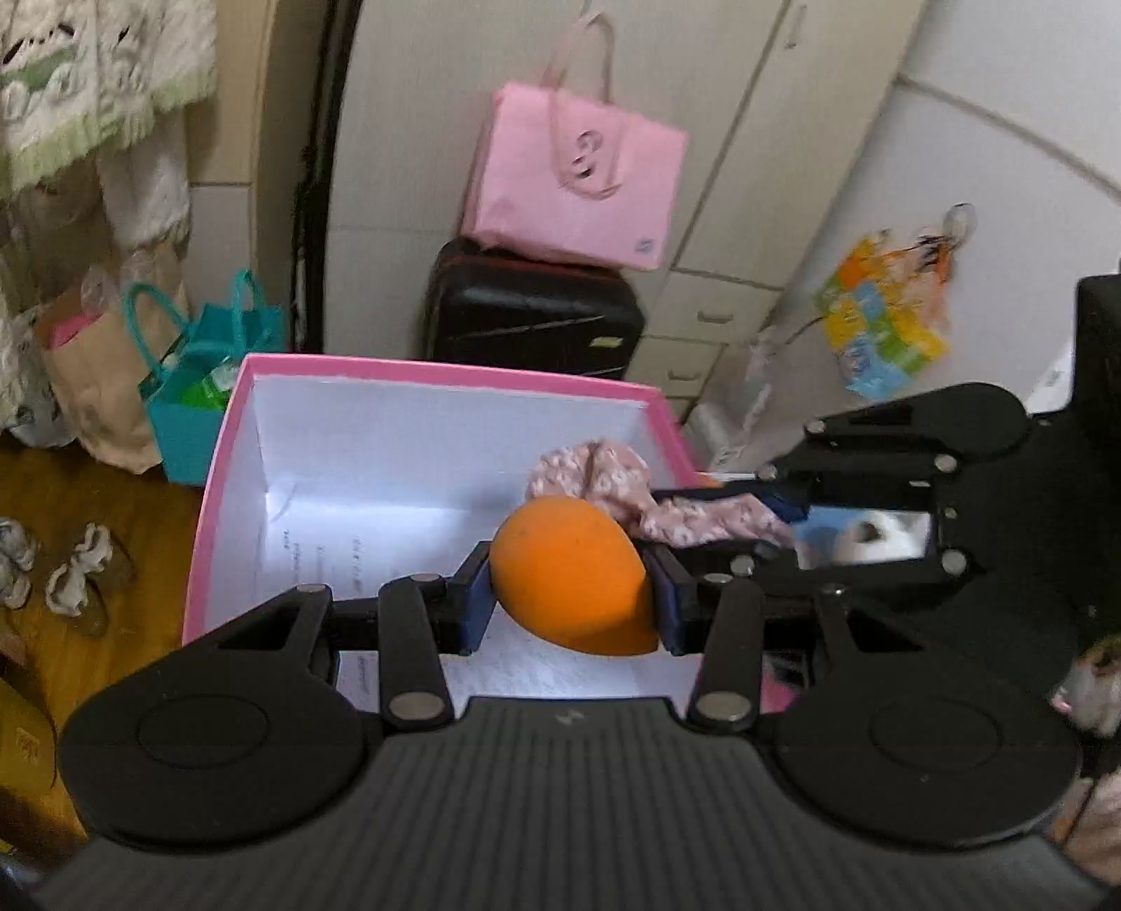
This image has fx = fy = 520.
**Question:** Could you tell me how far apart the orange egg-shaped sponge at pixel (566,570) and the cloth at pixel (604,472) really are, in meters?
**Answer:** 0.051 metres

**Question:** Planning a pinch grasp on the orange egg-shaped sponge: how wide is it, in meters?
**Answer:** 0.038 metres

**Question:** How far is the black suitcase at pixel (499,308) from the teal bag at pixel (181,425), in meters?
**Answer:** 0.531 metres

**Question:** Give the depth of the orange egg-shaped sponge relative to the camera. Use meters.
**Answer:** 0.119 metres

